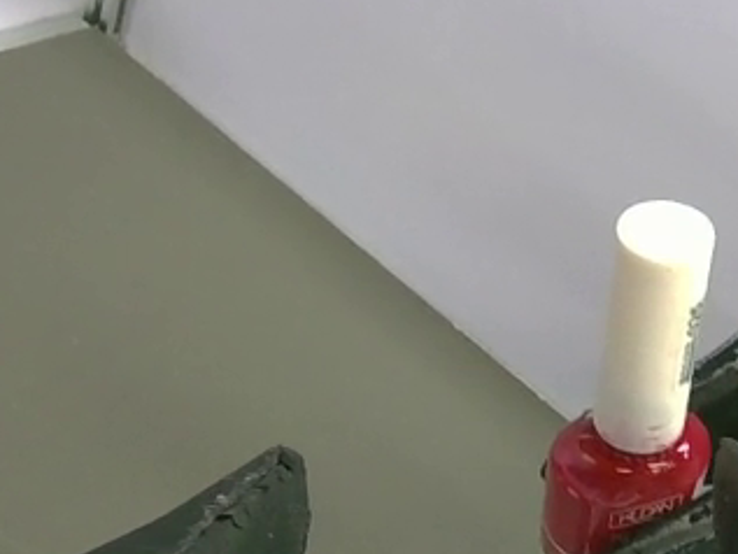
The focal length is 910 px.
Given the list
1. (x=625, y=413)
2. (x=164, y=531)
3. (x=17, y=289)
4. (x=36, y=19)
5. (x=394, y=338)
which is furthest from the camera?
(x=36, y=19)

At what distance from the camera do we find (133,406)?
2.083 feet

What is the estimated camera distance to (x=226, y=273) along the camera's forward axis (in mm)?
748

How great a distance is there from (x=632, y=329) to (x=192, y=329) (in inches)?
23.06

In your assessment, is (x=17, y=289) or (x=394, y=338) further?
(x=394, y=338)

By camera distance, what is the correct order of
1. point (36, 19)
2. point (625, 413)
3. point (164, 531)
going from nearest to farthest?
point (164, 531)
point (625, 413)
point (36, 19)

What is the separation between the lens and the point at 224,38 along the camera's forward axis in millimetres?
866

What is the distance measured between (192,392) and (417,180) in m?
0.274

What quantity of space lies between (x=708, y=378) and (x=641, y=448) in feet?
0.113

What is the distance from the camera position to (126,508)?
583 mm

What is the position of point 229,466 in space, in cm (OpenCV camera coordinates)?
(-9.3, 12.9, 62.8)

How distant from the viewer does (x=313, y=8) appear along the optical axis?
79.7 cm

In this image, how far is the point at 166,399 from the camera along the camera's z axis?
0.648 metres

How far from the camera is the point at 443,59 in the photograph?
0.743m

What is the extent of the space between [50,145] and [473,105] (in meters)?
0.338

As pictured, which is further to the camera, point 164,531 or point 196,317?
point 196,317

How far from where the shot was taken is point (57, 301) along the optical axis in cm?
67.2

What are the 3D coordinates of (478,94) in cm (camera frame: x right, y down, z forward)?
(8.9, -14.5, 73.7)

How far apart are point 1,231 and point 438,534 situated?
1.254ft

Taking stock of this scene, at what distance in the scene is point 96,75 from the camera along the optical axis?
2.803 ft

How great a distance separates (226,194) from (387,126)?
14.9 centimetres

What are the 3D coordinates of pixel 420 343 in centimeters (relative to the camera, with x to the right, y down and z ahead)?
(4.5, 5.7, 77.4)

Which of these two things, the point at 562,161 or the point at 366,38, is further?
the point at 366,38
